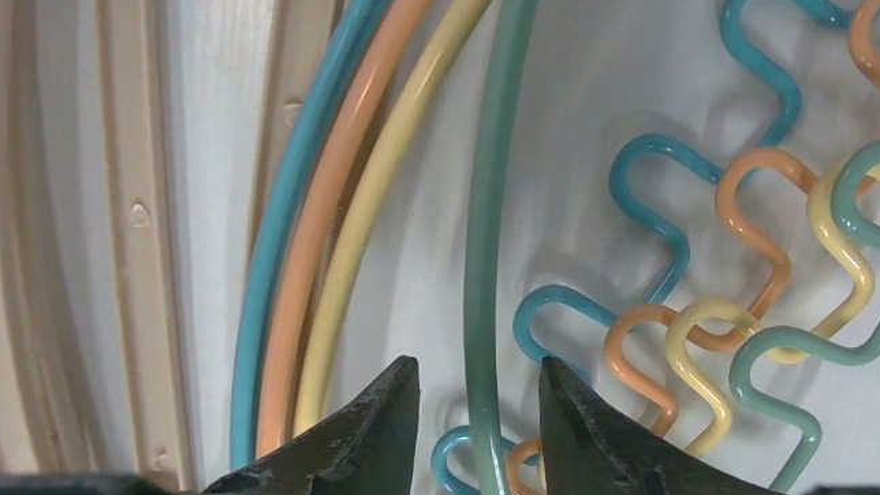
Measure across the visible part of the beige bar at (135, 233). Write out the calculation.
True span ≈ 1.6 cm
Endpoints: (114, 235), (167, 230)
Apparent span = √((167 − 114)² + (235 − 230)²) = 53 px
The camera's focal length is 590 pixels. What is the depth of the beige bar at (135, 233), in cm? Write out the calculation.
Distance = focal length × true span / apparent span = 590 × 1.6 / 53 = 17.8 cm
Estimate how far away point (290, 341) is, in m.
0.136
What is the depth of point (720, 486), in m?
0.072
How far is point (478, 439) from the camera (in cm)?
14.1
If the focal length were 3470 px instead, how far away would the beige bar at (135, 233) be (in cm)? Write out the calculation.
Distance = focal length × true span / apparent span = 3470 × 1.6 / 53 = 104.8 cm
